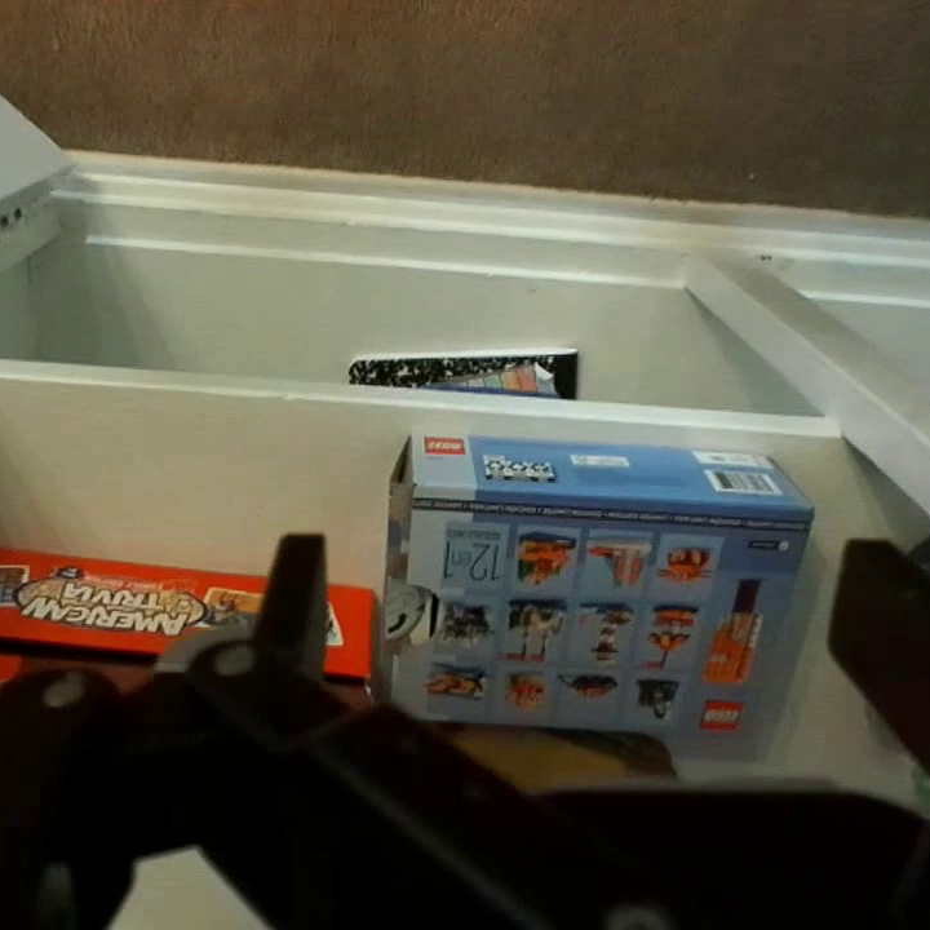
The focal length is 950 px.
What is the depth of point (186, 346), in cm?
76.0
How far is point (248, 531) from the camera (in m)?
0.509
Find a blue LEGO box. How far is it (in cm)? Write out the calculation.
Position in the image: (594, 559)
Opposite edges: (387, 579), (787, 607)
Size in the image = sqrt((787 - 387)**2 + (607 - 579)**2) = 401 px
Actual size ~ 19.4 cm
Depth = focal length * actual size / size in the image = 950 * 19.4 / 401 = 46.0 cm
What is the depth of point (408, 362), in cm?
75.9
